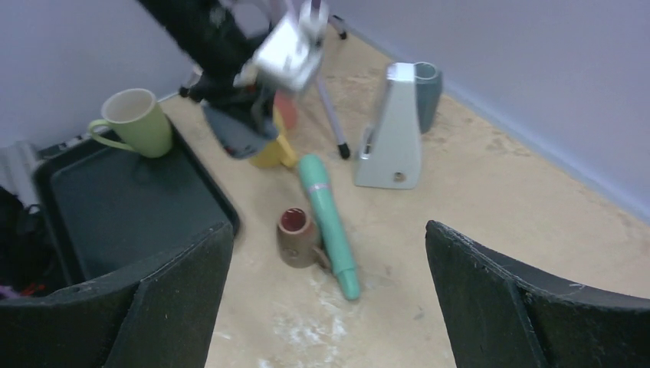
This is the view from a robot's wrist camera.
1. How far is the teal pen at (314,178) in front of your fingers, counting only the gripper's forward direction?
~0.285 m
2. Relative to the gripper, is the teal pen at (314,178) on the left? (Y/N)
Y
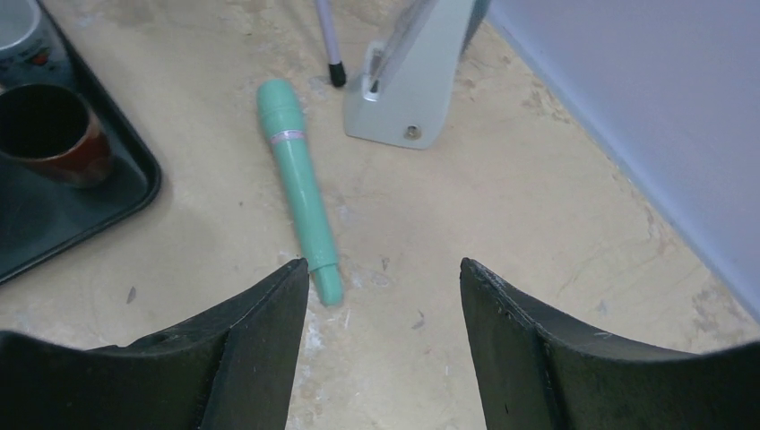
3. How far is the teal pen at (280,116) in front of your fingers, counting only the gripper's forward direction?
~0.260 m
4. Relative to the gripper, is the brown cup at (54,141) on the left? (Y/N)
Y
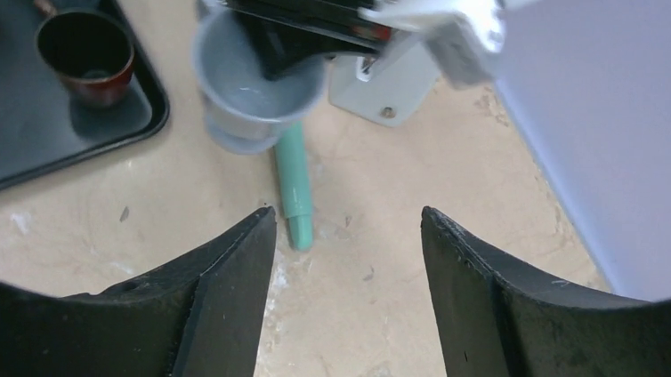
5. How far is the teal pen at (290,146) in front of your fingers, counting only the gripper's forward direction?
~0.230 m
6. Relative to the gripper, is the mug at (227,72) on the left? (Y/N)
Y
